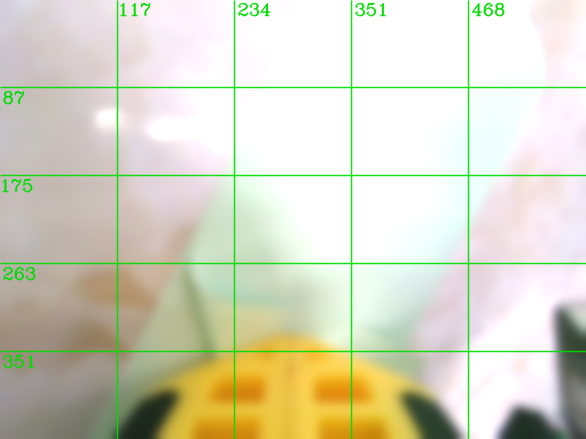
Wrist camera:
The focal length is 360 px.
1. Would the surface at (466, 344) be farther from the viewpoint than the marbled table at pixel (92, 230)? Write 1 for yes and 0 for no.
1
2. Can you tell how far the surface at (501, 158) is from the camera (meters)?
0.140
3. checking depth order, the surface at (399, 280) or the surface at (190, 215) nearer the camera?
surface at (190, 215)
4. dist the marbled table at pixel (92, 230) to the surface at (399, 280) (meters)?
0.094
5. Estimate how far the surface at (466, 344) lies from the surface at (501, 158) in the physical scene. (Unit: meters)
0.092
